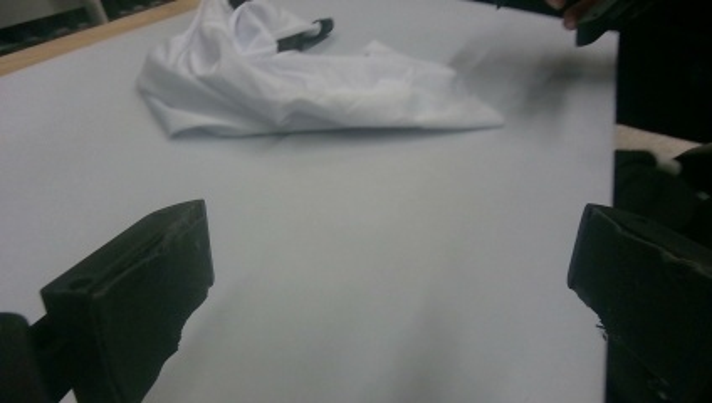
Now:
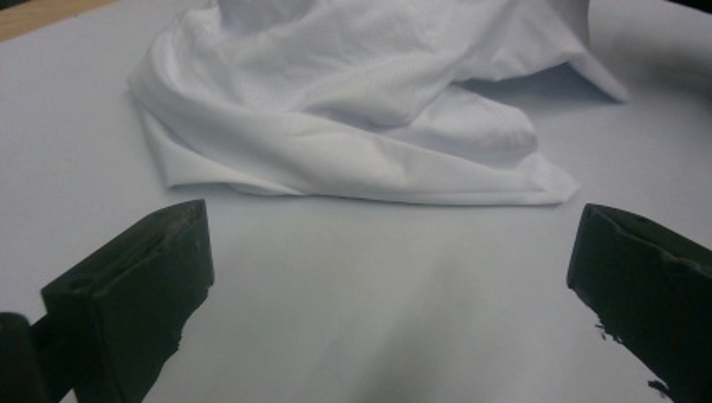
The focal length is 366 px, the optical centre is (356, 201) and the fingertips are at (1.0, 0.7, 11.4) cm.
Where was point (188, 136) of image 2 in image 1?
[182, 104]
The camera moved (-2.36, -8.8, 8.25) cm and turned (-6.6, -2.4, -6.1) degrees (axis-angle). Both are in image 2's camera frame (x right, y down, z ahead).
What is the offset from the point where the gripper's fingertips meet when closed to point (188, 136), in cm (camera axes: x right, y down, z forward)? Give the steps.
In image 1: (182, 104)
Lens distortion: small
Without the rotation = (182, 104) rotated by (6.6, 2.4, 6.1) degrees = (207, 42)
Parallax in y = 42 − 136 = -94 px
Pixels from centre = 42 − 201 = -159 px
Depth = (focal length × move down − pixels from centre × move ahead) / parallax = (366 × (-8.8) − (-159) × 8.25) / (-94) = (-3220.8 − (-1311.75)) / (-94) = -1909.05 / (-94) = 20.3 cm
Right of the camera = (x − centre x) × depth / focal length = (188 − 356) × 20.3 / 366 = -9.3 cm
Down from the camera = (y − centre y) × depth / focal length = (136 − 201) × 20.3 / 366 = -3.6 cm
Offset = (right, down, depth) − fingertips = (-9.3, -3.6, 20.3) − (1.0, 0.7, 11.4) = (-10.3, -4.3, 8.9) cm
Would closing now pinch that exact spot? no
